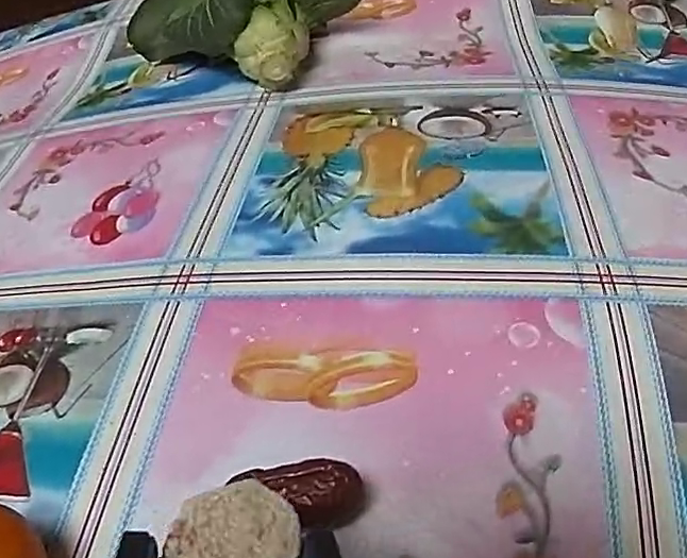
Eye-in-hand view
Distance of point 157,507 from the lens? Approx. 15.7 centimeters.
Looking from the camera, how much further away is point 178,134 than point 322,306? Approx. 11.0 centimeters.
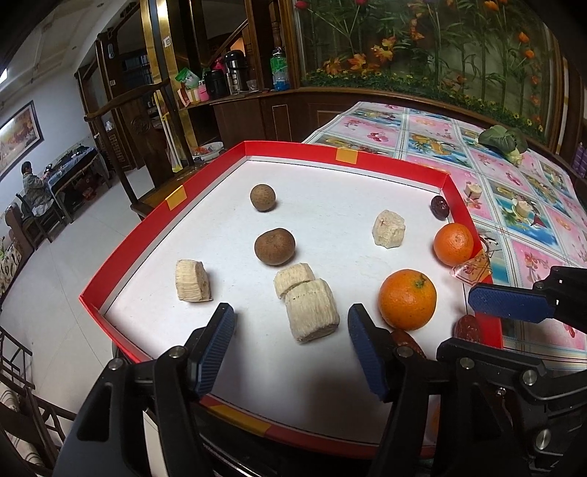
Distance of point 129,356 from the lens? Approx. 7.9 centimeters.
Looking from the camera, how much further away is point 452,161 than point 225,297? Approx. 15.1 centimeters.
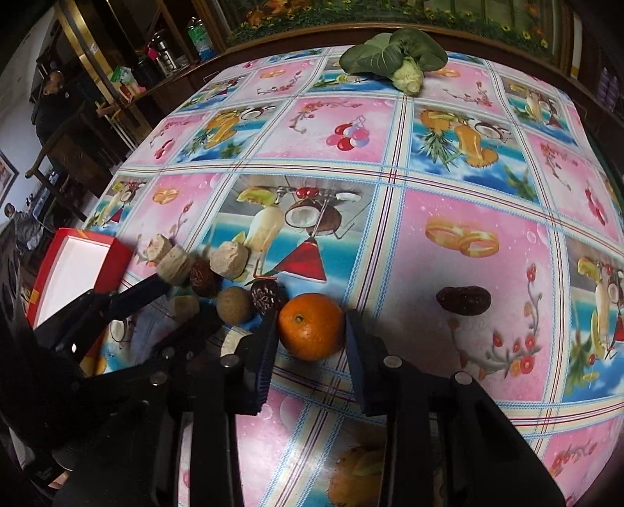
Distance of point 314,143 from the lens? Approx. 20.4 centimeters.
